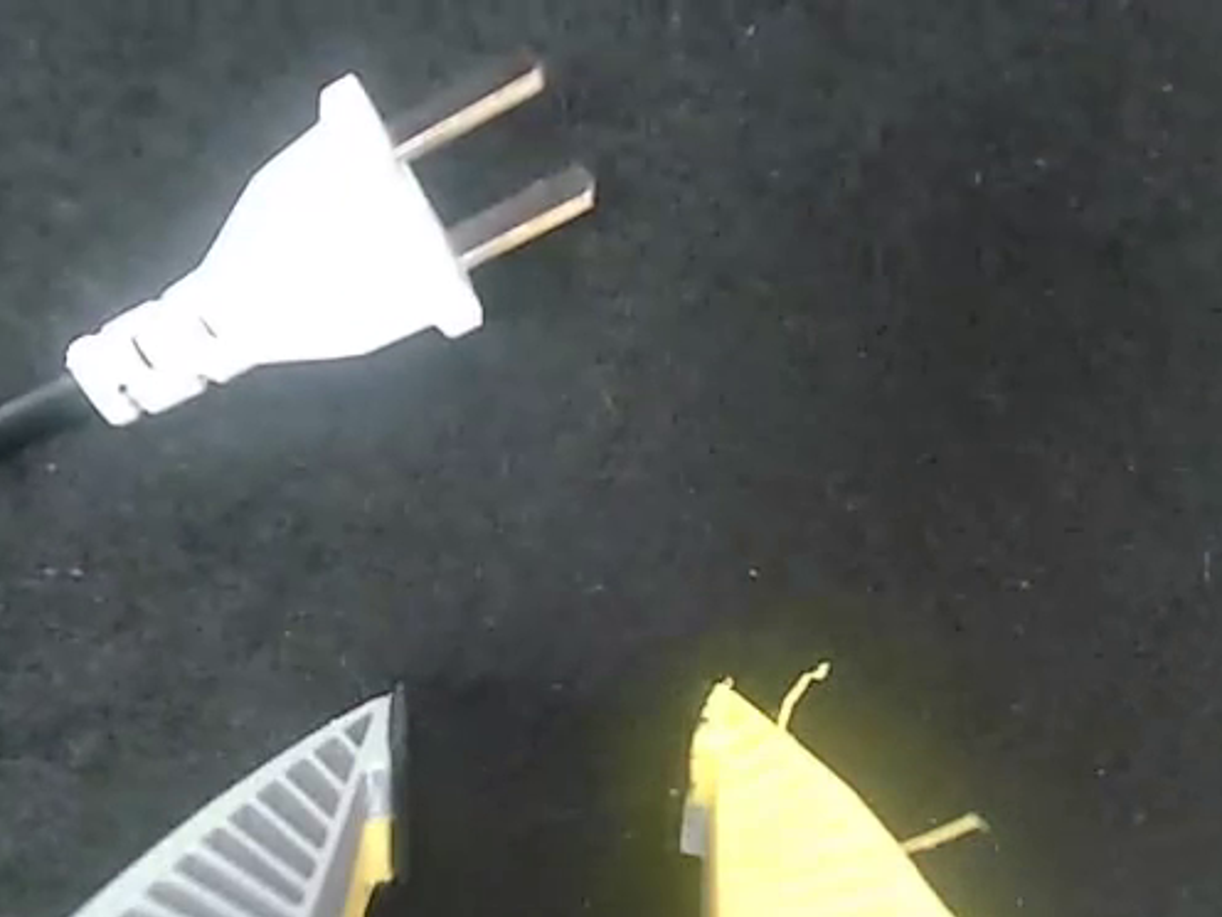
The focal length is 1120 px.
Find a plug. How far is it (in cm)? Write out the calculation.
Position in the image: (331, 260)
Opposite edges: (256, 175), (413, 331)
Apparent span = sqrt((413 - 256)^2 + (331 - 175)^2) = 221 px
Real span: about 2.0 cm
Depth = focal length * real span / apparent span = 1120 * 2.0 / 221 = 10.1 cm
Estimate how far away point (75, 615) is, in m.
0.120
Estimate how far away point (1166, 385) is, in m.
0.141
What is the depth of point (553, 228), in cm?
12.4
